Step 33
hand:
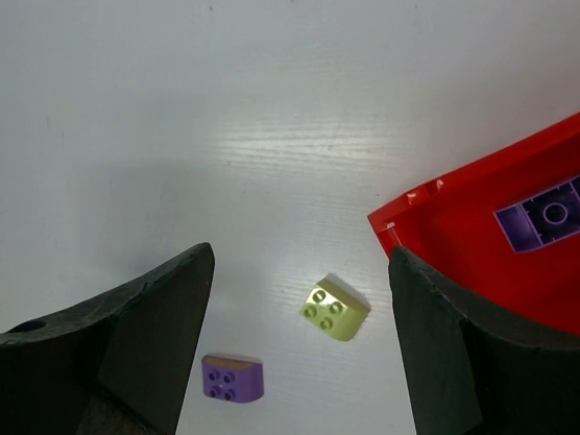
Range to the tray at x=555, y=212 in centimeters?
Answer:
24.1 cm
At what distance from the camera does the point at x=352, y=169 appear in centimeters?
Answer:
32.8 cm
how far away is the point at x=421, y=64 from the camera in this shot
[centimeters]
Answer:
29.8 cm
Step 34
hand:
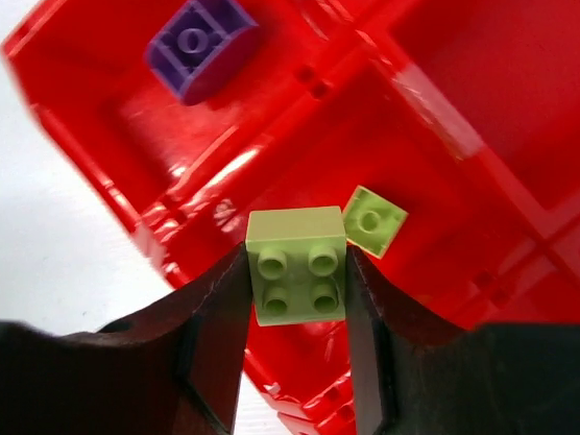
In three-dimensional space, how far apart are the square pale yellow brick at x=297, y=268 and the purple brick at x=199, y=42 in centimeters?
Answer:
15.2 cm
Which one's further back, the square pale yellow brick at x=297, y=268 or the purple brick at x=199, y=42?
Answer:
the purple brick
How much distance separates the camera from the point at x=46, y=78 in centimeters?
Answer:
22.9 cm
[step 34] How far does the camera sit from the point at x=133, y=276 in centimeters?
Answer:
29.1 cm
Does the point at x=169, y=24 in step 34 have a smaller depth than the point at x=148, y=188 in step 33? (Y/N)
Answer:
Y
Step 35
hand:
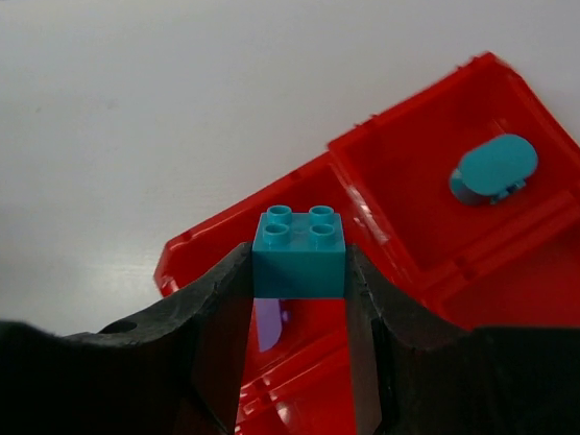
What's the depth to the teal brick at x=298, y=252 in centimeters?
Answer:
13.9 cm
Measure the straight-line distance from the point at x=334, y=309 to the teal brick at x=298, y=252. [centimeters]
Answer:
21.0 cm
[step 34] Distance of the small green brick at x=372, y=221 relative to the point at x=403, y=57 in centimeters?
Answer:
9.8 cm
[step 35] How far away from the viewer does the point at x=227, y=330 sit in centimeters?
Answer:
10.5 cm
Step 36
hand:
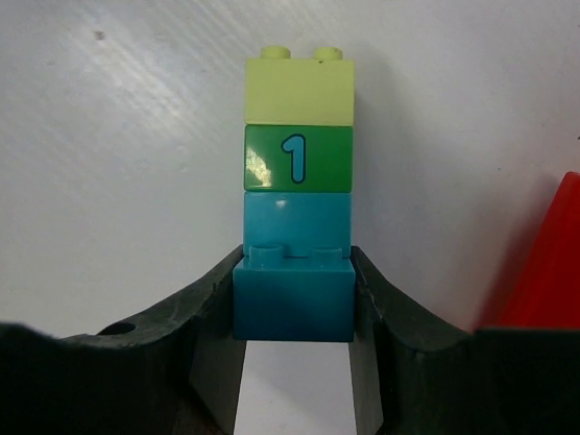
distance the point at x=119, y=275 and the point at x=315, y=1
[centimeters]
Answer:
13.8 cm
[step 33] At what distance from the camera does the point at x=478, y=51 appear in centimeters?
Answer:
28.2 cm
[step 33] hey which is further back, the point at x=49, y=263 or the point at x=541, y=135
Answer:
the point at x=49, y=263
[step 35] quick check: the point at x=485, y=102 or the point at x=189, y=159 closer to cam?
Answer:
the point at x=485, y=102
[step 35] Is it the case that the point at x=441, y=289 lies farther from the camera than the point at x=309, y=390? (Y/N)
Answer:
N
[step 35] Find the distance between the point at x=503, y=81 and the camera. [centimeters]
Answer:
30.5 cm
